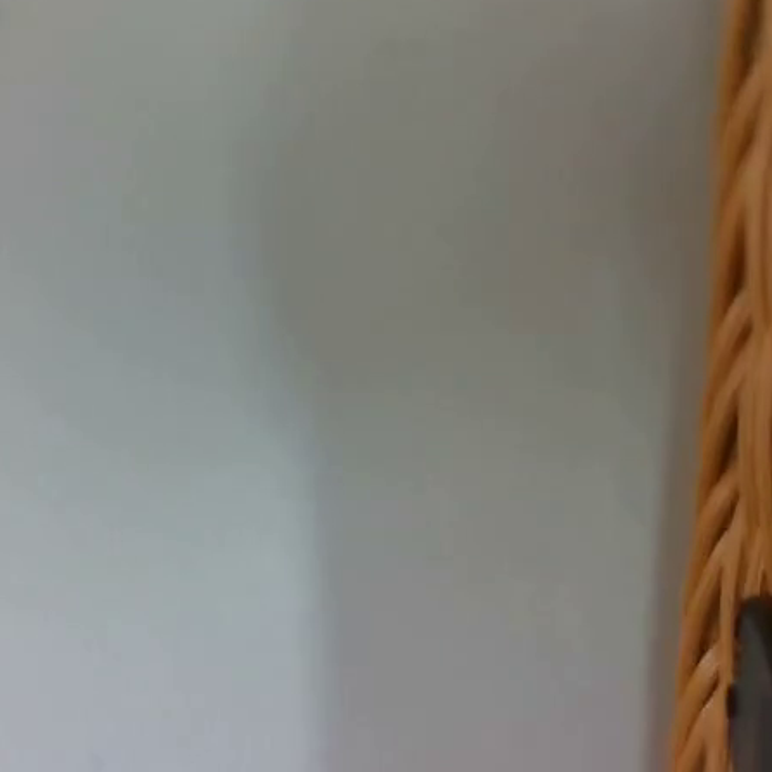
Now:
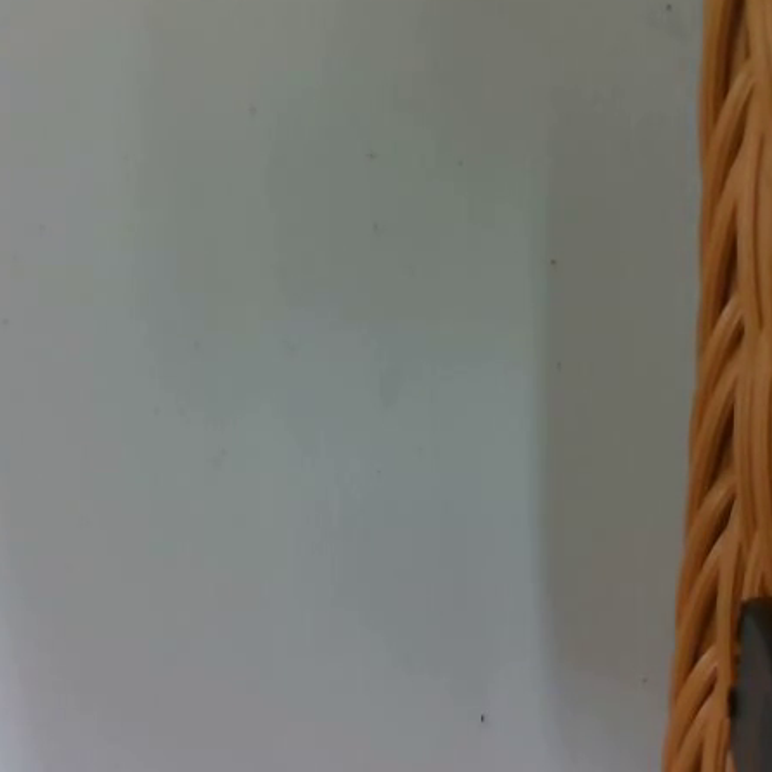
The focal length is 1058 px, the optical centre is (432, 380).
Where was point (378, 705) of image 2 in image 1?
out of view
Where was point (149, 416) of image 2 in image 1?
out of view
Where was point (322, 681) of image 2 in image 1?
out of view
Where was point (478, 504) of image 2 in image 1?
out of view
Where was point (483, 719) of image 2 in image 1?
out of view
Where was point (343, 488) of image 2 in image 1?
out of view
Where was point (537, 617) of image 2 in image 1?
out of view
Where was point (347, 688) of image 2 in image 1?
out of view
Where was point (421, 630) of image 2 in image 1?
out of view
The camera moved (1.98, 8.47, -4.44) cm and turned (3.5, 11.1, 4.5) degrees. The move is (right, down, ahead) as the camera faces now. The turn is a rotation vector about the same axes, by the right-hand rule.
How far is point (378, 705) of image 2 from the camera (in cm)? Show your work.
In image 1: out of view, so can't triangulate
Depth by eye ≈ 25.1 cm
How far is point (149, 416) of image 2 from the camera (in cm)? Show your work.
In image 1: out of view, so can't triangulate
Depth by eye ≈ 21.3 cm
